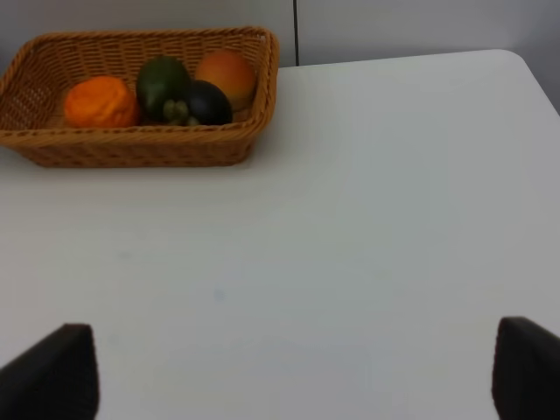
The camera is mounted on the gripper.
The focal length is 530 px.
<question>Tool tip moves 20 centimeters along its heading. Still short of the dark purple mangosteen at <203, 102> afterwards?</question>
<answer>yes</answer>
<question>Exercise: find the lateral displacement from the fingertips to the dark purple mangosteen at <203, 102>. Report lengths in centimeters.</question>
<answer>left 7 centimeters</answer>
